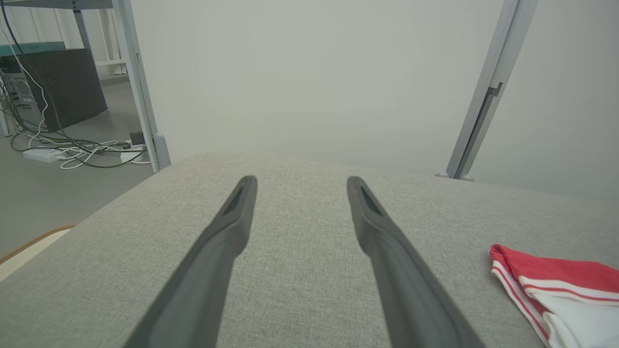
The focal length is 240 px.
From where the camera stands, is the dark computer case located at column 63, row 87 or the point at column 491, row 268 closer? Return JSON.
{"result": "point at column 491, row 268"}

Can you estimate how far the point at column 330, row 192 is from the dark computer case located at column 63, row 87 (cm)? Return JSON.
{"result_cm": 195.6}

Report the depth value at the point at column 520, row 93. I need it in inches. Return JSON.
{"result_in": 22.7}

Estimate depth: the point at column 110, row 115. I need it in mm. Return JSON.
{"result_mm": 1735}

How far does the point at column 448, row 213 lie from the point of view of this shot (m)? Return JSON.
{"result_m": 0.315}

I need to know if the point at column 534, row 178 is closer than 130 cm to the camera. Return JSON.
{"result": true}

